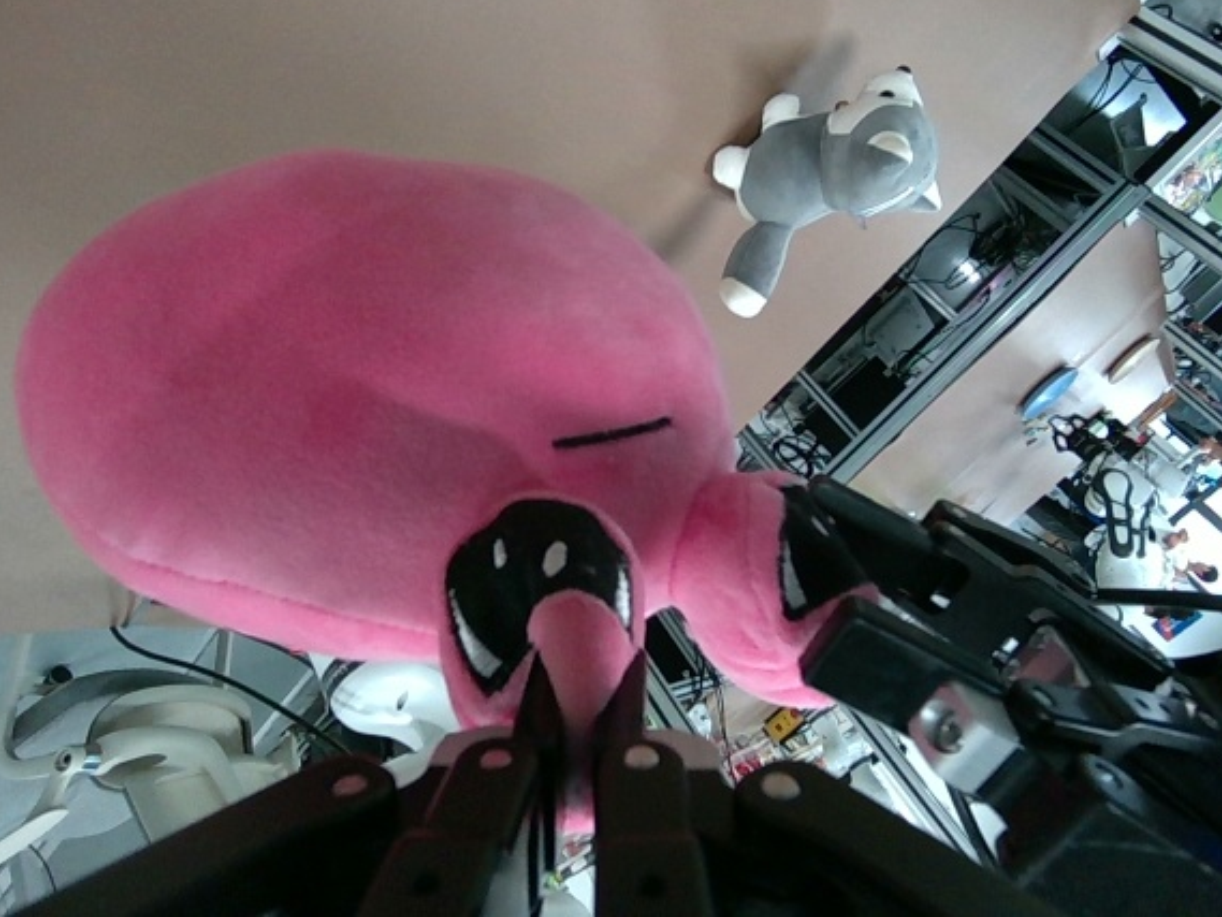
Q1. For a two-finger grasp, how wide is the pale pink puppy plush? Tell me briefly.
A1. Around 169 mm across.

